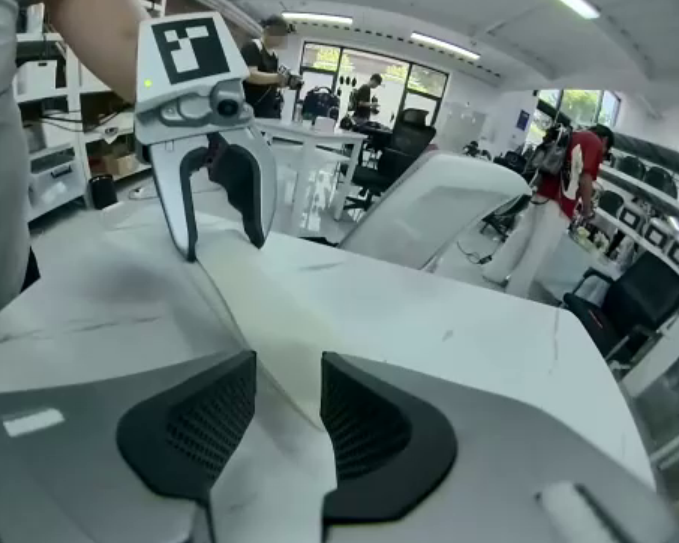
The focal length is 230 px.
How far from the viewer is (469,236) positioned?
9.203 ft

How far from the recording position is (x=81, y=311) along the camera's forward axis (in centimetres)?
11.2

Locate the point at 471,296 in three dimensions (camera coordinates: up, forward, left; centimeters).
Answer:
(-3.4, 28.3, -17.0)

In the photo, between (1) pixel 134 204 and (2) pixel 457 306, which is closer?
(2) pixel 457 306

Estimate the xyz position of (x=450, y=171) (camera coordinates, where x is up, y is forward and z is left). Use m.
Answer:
(0.107, 0.236, -0.129)

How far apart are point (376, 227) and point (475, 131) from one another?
5.99 metres

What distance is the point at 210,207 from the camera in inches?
68.08

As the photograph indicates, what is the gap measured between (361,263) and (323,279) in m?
0.06

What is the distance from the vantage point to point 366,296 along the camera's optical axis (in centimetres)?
23.3

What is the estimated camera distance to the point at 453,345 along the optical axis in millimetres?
215

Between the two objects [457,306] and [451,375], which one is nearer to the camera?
[451,375]

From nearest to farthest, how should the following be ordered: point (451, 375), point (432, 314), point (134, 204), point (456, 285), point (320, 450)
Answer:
point (320, 450) < point (451, 375) < point (432, 314) < point (456, 285) < point (134, 204)

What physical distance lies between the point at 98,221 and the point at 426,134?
2.92 metres

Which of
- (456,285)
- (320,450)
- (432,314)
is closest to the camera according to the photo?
(320,450)

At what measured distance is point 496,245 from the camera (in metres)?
2.85

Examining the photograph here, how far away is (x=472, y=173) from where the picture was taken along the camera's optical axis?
24.9cm

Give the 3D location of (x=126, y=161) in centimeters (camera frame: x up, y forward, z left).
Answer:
(101.9, 135.7, 197.5)

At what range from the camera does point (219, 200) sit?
6.090 ft

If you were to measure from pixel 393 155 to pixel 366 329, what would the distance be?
1.84 metres

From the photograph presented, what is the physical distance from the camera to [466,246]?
2.51 meters

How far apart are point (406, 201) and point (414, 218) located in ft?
0.17

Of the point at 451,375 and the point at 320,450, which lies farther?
the point at 451,375

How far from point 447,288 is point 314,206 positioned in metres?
2.06
